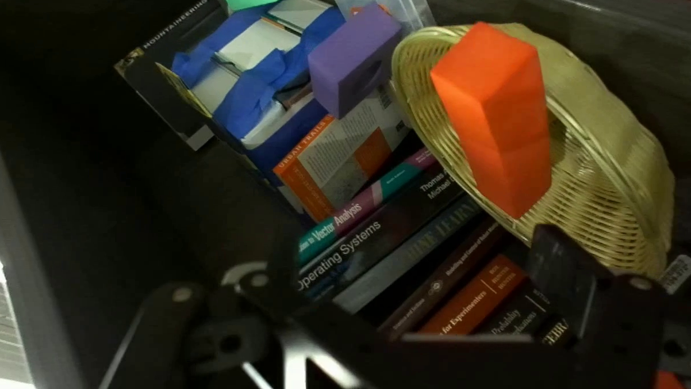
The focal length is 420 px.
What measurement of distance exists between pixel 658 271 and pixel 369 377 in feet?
0.863

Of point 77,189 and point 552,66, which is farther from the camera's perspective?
point 77,189

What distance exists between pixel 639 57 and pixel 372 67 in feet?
0.621

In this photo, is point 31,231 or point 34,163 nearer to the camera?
point 31,231

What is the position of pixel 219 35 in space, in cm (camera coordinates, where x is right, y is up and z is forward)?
(-15.3, 19.3, 50.8)

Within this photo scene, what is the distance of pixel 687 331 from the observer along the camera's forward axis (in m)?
0.112

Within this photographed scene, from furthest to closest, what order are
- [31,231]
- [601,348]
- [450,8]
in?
[450,8], [31,231], [601,348]

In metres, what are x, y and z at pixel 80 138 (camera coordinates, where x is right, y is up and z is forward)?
(-0.390, 0.083, 0.615)

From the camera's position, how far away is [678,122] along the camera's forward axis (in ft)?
0.843

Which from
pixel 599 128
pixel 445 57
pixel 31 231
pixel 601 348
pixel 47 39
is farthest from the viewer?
pixel 47 39

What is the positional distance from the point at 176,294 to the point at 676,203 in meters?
0.345

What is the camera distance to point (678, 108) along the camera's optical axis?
0.823ft

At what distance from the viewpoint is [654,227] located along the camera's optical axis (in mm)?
238

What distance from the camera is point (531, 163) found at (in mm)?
258

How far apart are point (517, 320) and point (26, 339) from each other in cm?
33.2

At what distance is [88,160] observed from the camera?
1.821ft

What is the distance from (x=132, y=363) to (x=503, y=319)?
324mm

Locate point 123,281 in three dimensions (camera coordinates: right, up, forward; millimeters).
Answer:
(-183, -71, 345)

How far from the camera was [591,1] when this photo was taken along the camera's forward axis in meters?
0.246

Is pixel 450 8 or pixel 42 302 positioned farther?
pixel 450 8

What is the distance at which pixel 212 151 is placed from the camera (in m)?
0.773

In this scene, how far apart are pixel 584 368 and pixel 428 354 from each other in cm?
2.8

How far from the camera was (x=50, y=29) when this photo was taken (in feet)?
2.021
